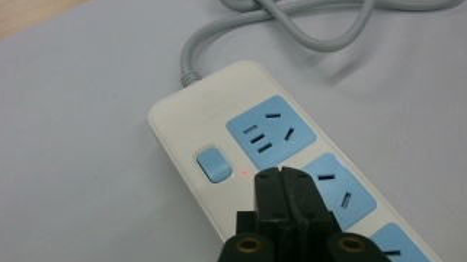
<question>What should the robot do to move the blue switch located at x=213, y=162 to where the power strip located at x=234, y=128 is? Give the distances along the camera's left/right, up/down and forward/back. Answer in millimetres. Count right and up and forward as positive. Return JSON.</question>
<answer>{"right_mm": 10, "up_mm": 17, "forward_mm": 8}</answer>
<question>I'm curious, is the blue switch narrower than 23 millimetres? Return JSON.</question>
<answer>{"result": true}</answer>
